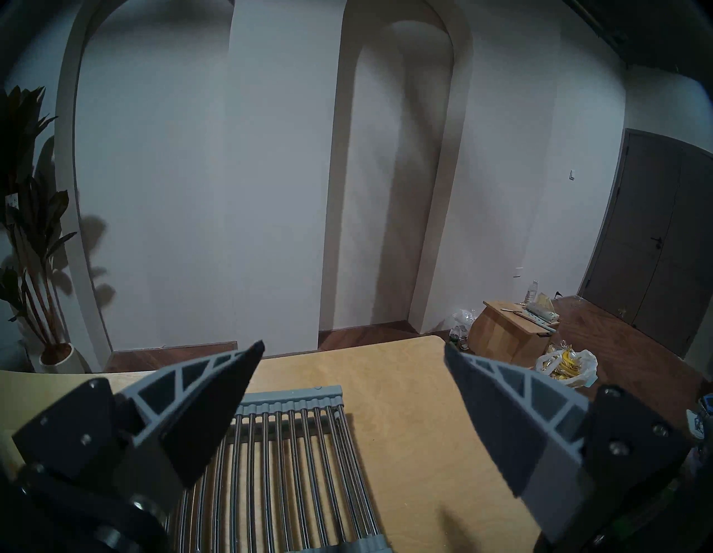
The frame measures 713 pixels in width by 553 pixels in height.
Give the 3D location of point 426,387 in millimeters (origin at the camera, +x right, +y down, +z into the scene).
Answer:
(146, 219, 526)

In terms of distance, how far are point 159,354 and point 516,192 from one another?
8.691ft

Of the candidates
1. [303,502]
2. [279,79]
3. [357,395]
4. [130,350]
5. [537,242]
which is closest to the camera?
[303,502]

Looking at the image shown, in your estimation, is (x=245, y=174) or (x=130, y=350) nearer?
(x=245, y=174)

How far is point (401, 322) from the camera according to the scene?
2188mm

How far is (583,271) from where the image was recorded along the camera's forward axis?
3050 mm

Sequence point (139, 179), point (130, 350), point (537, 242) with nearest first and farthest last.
point (139, 179) → point (130, 350) → point (537, 242)

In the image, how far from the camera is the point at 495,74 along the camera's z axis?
1.447m

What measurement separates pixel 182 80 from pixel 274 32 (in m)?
0.492

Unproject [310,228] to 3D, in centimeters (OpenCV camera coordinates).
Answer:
(-22.7, -25.6, 142.8)

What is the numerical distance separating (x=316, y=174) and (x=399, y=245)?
0.813 m

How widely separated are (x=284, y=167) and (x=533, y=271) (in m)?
2.608

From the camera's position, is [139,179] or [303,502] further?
[139,179]

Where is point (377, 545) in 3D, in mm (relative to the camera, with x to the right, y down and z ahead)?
(22, 246, 207)

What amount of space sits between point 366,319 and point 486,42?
1.988 m

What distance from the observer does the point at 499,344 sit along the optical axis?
1.644 m

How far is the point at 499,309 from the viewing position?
1.657 meters

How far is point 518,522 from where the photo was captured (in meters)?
0.285

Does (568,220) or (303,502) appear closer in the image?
(303,502)

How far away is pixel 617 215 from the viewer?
2.622m

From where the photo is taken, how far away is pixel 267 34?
100.9 cm

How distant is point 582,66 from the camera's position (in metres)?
1.918

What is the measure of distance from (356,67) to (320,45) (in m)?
0.319
